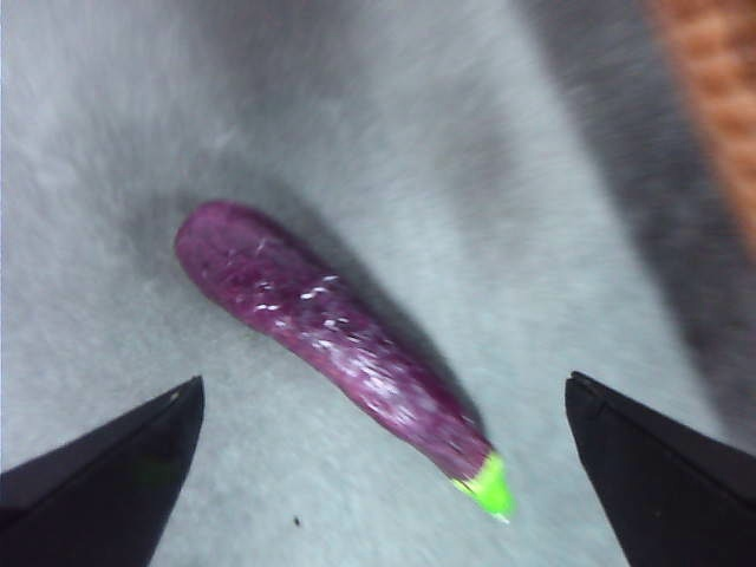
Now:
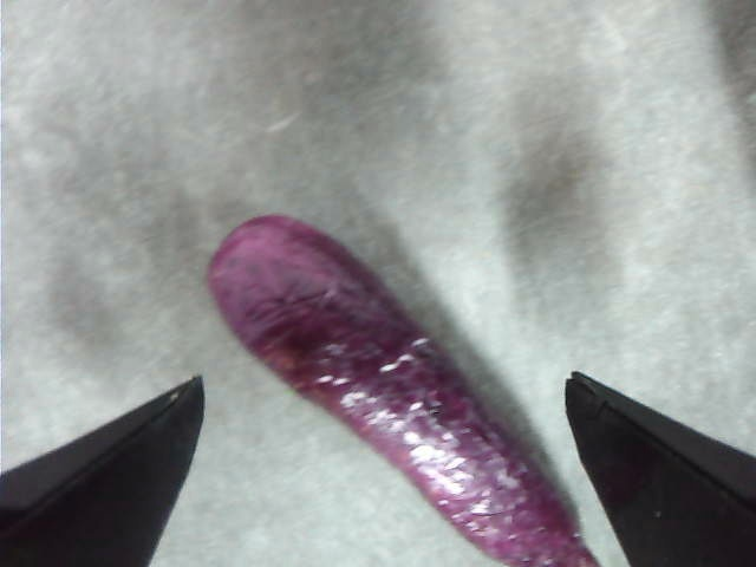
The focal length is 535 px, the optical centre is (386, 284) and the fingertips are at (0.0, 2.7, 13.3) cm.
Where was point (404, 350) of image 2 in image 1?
[318, 283]
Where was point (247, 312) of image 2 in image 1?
[203, 264]
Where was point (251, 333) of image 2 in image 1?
[206, 280]
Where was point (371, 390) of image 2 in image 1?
[295, 313]
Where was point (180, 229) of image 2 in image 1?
[155, 221]
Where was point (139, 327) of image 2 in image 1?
[130, 296]
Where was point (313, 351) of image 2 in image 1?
[251, 287]
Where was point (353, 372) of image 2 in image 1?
[281, 300]
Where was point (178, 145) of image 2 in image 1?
[150, 161]
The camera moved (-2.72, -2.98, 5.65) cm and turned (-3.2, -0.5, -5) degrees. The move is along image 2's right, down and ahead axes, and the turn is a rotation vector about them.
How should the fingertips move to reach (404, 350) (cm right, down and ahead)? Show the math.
In image 1: (318, 283)
Lens distortion: small
Without the rotation = (318, 283) rotated by (3.2, 0.5, 5) degrees = (324, 247)
Parallax in y = 247 − 350 = -103 px
Pixels from centre = 247 − 284 = -37 px
Depth = (focal length × move down − pixels from centre × move ahead) / parallax = (535 × (-2.98) − (-37) × 5.65) / (-103) = (-1594.3 − (-209.05)) / (-103) = -1385.25 / (-103) = 13.4 cm
Right of the camera = (x − centre x) × depth / focal length = (404 − 386) × 13.4 / 535 = 0.5 cm
Down from the camera = (y − centre y) × depth / focal length = (350 − 284) × 13.4 / 535 = 1.7 cm
From the fingertips = (right, down, depth) − fingertips = (0.5, 1.7, 13.4) − (0.0, 2.7, 13.3) = (0.5, -1.0, 0.1) cm
Between the fingers? yes
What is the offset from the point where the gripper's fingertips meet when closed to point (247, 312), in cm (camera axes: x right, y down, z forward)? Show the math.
In image 1: (203, 264)
Lens distortion: small
Without the rotation = (203, 264) rotated by (3.2, 0.5, 5) degrees = (211, 218)
Parallax in y = 218 − 312 = -94 px
Pixels from centre = 218 − 284 = -66 px
Depth = (focal length × move down − pixels from centre × move ahead) / parallax = (535 × (-2.98) − (-66) × 5.65) / (-94) = (-1594.3 − (-372.9)) / (-94) = -1221.4 / (-94) = 13.0 cm
Right of the camera = (x − centre x) × depth / focal length = (247 − 386) × 13.0 / 535 = -3.4 cm
Down from the camera = (y − centre y) × depth / focal length = (312 − 284) × 13.0 / 535 = 0.7 cm
From the fingertips = (right, down, depth) − fingertips = (-3.4, 0.7, 13.0) − (0.0, 2.7, 13.3) = (-3.4, -2.0, -0.3) cm
Between the fingers? no
